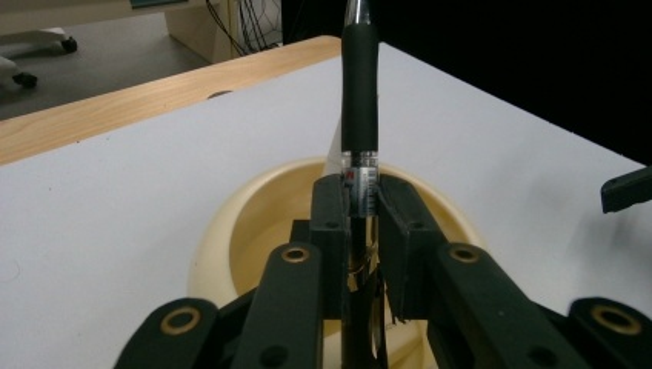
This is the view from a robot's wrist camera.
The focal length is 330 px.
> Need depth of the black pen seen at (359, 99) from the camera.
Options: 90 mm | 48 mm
90 mm
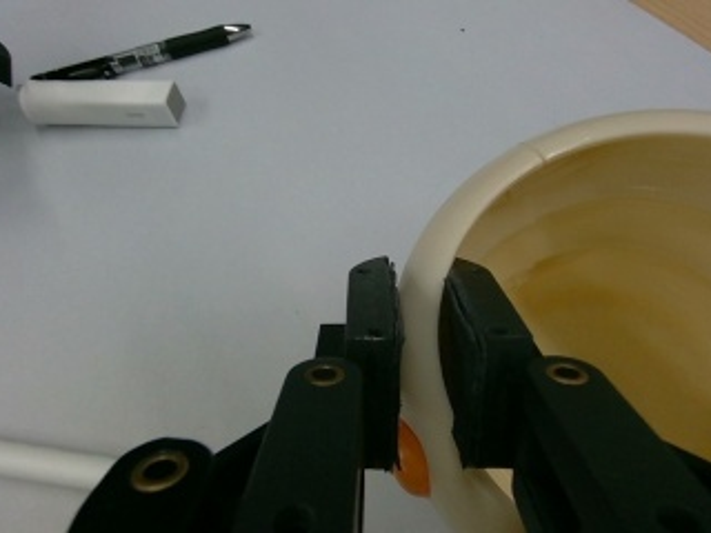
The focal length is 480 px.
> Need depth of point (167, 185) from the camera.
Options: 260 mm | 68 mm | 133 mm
260 mm
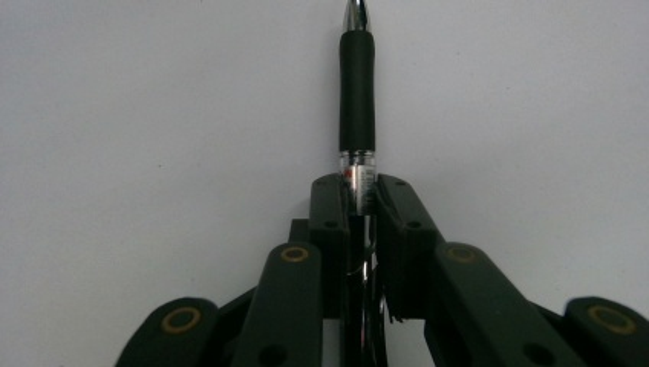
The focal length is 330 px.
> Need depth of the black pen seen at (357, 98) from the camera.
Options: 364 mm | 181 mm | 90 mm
90 mm
